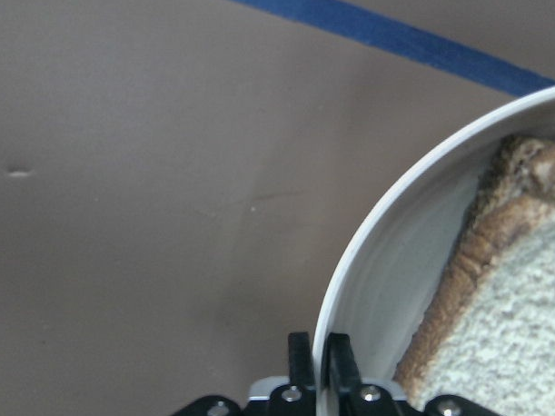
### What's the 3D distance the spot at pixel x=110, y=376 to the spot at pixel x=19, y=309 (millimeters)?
around 42 millimeters

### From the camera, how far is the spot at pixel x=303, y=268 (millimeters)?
around 167 millimeters

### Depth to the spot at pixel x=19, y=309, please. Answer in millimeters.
around 154 millimeters

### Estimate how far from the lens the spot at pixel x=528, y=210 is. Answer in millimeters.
around 140 millimeters

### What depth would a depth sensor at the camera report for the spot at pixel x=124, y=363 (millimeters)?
around 166 millimeters

